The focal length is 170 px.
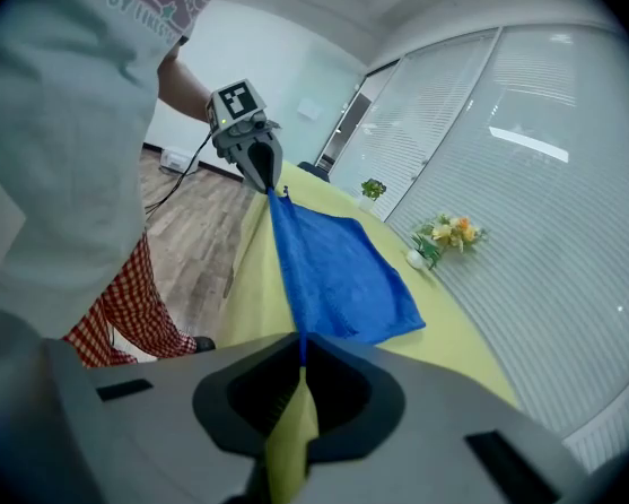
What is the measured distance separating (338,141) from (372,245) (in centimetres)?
252.7

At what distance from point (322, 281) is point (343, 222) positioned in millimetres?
222

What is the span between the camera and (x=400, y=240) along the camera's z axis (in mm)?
695

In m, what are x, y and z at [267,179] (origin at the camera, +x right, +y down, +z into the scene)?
(-0.087, -0.136, 0.295)

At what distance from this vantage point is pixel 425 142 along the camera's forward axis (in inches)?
28.68

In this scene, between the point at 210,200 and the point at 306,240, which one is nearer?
the point at 306,240

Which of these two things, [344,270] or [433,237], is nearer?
[344,270]

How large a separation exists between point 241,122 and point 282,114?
2347 millimetres

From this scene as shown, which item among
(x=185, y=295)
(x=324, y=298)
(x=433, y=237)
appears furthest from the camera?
(x=185, y=295)

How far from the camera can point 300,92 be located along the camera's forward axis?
175.6 centimetres

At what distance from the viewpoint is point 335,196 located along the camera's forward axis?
694 mm

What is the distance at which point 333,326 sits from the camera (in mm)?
144

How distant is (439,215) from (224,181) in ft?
8.091

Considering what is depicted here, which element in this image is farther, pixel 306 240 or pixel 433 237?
pixel 433 237

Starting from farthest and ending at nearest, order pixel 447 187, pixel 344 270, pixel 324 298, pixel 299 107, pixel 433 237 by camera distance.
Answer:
pixel 299 107 → pixel 447 187 → pixel 433 237 → pixel 344 270 → pixel 324 298

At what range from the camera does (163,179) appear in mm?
1375

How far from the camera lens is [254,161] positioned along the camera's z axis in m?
0.282

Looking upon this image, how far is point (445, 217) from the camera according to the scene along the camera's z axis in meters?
0.538

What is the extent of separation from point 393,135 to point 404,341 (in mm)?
1266

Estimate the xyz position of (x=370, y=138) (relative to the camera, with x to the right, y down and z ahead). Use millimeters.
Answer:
(467, -912, 1202)

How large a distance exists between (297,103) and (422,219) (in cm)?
228.3

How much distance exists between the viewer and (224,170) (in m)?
2.156

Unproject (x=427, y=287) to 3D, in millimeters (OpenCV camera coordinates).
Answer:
(294, 92, 401)
